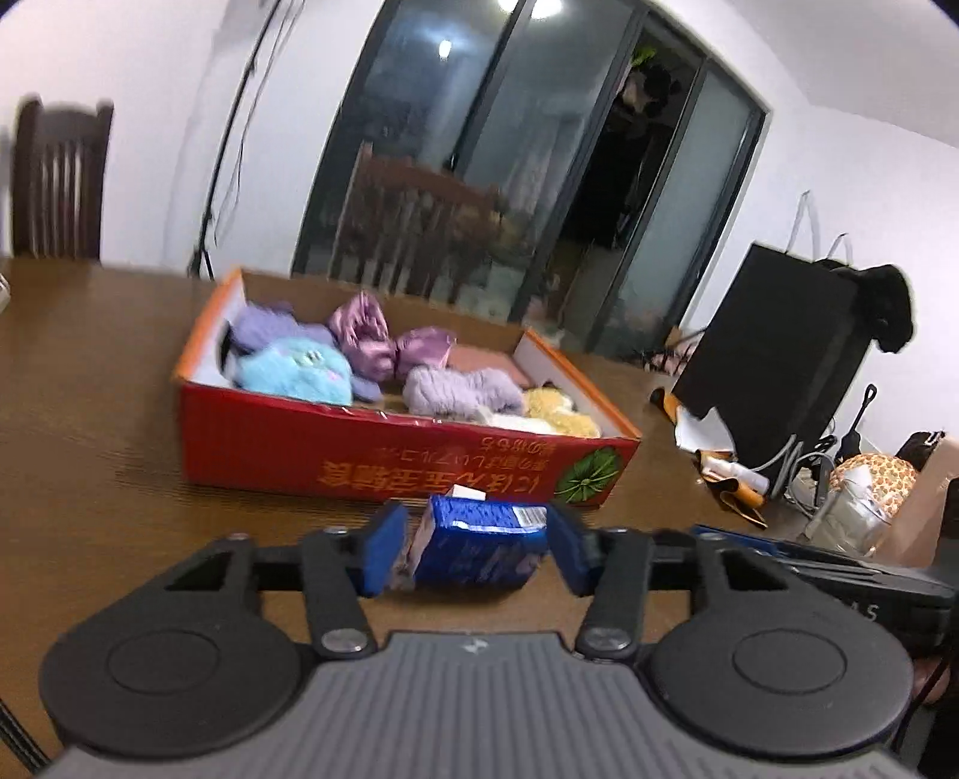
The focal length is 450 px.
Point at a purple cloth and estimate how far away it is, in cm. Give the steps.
Location: (434, 390)
Endpoints: (403, 391), (522, 395)
Span in pixels = √((522 - 403)² + (395 - 391)²) = 119 px
Actual span ≈ 10.2 cm
Depth = focal length × actual span / span in pixels = 450 × 10.2 / 119 = 38.6 cm
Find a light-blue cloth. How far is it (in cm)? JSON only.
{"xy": [301, 369], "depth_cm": 31.3}
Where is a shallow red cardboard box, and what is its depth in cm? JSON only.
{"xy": [244, 439], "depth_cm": 22.7}
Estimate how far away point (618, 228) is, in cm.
247.2
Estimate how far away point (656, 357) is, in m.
2.22
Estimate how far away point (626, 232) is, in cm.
243.6
